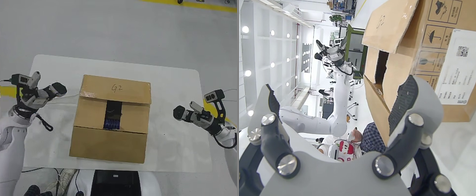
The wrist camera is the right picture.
Question: How far off is the point at x=423, y=114 from whoever took this picture? Use cm.
Answer: 8.5

Question: Is the box at pixel x=443, y=47 nearer to the point the photo was taken from than the point at x=425, y=191? Reply YES or NO.
Answer: NO

Question: Depth to the point at x=375, y=110, please. Use cm.
Answer: 38.9

Question: distance camera the point at x=409, y=6
Use cm.
Answer: 18.0

Question: How far does the point at x=343, y=18 lie from the point of view of this shot? Use cm.
Answer: 548.1

Question: Depth to the point at x=461, y=128, please. Use cm.
Answer: 30.5

Question: In the actual world, the box at pixel x=443, y=47 is how far from the point at x=343, y=18? Use cm.
Answer: 644.9

